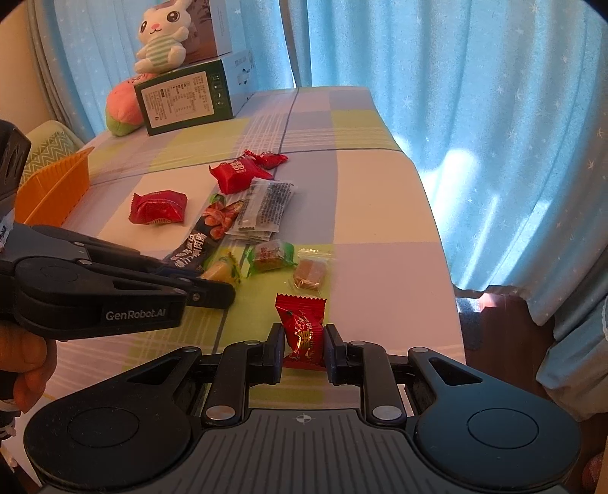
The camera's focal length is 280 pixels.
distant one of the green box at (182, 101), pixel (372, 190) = green box at (182, 101)
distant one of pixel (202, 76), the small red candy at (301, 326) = pixel (202, 76)
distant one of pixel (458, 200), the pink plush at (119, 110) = pixel (458, 200)
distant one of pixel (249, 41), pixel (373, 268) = pixel (249, 41)
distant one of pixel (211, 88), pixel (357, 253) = pixel (211, 88)
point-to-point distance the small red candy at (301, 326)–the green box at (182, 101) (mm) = 535
